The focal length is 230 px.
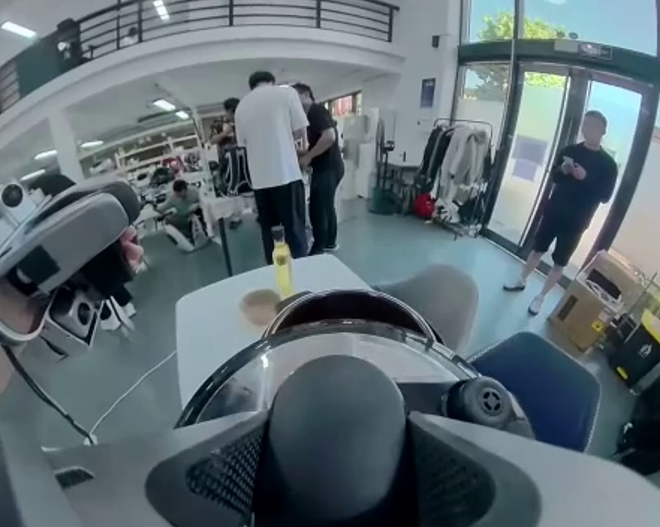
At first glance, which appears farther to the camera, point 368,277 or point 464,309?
point 368,277

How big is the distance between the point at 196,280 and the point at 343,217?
2746mm

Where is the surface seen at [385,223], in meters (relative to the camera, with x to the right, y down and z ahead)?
(0.969, -0.714, 3.975)

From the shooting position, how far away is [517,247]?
2.988 m

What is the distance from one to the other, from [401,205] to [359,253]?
2.083 meters

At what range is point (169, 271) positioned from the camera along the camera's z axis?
8.674ft

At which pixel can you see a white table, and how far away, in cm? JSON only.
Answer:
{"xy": [210, 330], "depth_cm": 65.0}

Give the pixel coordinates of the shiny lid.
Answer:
[222,385]

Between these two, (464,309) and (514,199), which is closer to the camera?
(464,309)

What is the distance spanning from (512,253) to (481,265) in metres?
0.950

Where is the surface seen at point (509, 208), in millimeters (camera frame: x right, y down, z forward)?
(2798, -971, 3037)

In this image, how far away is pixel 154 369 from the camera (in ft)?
4.623

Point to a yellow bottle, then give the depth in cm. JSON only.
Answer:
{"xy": [282, 264], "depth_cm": 75.3}

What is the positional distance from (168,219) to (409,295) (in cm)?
329.9

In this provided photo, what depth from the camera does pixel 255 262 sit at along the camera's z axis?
272.3 cm

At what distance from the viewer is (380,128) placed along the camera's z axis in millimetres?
4490

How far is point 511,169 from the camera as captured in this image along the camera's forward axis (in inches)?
113.57

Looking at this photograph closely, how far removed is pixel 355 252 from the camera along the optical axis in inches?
119.49

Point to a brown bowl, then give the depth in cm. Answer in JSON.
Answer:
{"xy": [256, 307], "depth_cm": 70.5}

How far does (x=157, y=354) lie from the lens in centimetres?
153.8

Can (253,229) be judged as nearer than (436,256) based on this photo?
No

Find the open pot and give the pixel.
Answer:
(349, 301)
